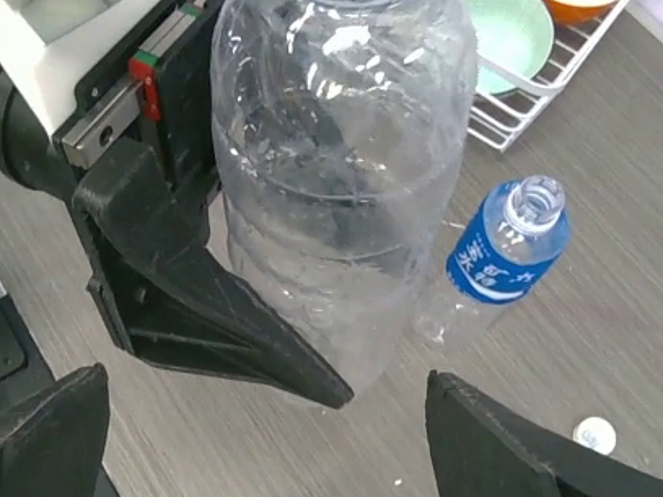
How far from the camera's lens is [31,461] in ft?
0.31

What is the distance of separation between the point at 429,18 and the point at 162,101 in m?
0.08

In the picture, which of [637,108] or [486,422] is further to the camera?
[637,108]

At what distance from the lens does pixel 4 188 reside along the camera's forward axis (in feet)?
1.90

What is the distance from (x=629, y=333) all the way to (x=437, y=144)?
0.50 metres

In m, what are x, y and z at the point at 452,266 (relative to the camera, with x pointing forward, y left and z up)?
(0.450, -0.082, -0.013)

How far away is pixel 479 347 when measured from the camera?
55.7 centimetres

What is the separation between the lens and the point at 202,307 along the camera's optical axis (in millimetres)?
186

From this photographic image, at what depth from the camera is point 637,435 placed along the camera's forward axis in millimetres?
537

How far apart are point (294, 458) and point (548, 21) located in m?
0.43

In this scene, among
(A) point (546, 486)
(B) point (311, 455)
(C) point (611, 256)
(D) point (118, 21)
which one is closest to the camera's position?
(A) point (546, 486)

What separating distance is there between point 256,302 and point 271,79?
0.08 m

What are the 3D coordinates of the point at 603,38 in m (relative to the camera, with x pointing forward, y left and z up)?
(0.721, -0.287, 0.221)

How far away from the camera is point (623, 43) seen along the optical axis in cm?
72.0

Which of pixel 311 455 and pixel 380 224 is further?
pixel 311 455

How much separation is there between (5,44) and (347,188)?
83 millimetres

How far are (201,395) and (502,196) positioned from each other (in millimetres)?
283

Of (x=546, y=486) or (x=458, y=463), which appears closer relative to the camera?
(x=546, y=486)

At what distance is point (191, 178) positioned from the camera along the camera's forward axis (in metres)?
0.21

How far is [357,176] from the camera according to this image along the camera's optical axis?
0.14 m

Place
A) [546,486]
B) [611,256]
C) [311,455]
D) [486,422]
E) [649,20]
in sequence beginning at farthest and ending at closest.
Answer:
[649,20] > [611,256] > [311,455] > [486,422] > [546,486]

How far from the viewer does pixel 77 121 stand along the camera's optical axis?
165 mm

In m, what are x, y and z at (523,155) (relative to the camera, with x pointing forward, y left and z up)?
(0.646, -0.185, 0.089)
